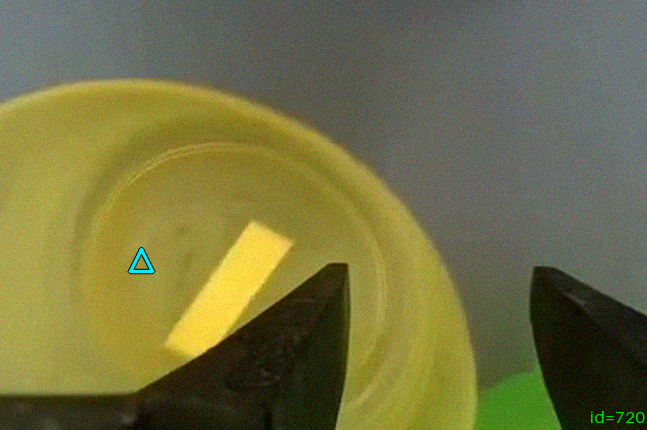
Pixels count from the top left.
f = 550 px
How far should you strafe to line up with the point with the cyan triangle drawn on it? left by 0.076 metres
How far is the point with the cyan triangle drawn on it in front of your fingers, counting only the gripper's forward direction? 0.033 metres
